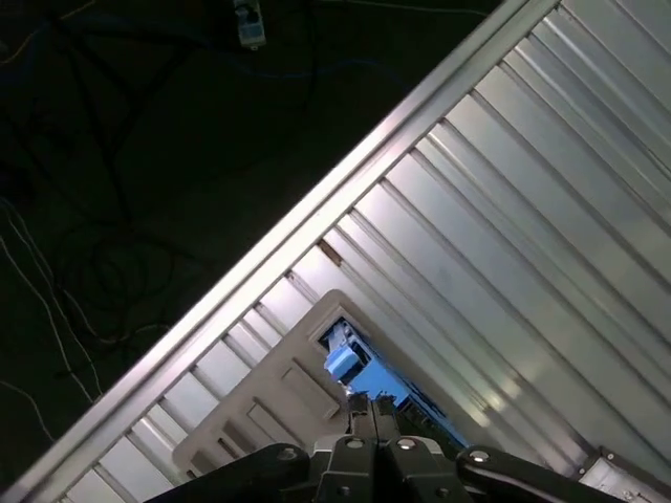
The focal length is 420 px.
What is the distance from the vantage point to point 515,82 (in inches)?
15.15

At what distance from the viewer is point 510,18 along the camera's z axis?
0.387 meters

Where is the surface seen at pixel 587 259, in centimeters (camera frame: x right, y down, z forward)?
(23.3, 0.3, 38.0)

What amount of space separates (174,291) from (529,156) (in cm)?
104.2

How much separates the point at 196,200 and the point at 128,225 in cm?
20.7

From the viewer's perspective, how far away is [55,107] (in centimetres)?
117.0

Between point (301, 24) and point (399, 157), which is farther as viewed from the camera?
point (301, 24)

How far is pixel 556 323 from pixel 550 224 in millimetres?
91

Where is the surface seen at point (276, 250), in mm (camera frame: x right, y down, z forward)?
(-53, -5, 373)

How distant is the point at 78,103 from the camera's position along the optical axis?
116.9 cm

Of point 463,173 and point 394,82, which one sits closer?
point 463,173

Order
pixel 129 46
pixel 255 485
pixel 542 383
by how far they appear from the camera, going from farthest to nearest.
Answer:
pixel 129 46
pixel 542 383
pixel 255 485

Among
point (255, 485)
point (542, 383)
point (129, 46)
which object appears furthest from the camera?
point (129, 46)

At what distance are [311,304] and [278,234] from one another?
2.74 inches

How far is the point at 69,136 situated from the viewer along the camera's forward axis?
1170 mm

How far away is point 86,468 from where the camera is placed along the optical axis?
0.360m

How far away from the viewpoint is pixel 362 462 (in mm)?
100

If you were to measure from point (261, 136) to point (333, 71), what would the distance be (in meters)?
0.284

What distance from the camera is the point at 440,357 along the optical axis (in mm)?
373

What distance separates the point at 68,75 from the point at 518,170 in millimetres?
1294

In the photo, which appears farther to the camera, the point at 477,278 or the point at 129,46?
the point at 129,46

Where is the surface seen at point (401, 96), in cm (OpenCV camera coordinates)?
(19.2, -46.7, 120.9)

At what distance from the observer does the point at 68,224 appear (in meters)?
1.175
